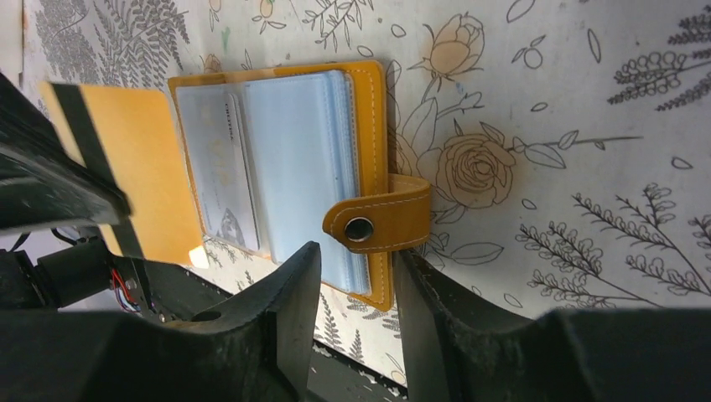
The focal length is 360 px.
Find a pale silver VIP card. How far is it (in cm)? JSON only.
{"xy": [208, 104], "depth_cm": 18.7}
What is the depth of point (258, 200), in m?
0.186
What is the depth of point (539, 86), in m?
0.102
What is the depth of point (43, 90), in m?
0.138
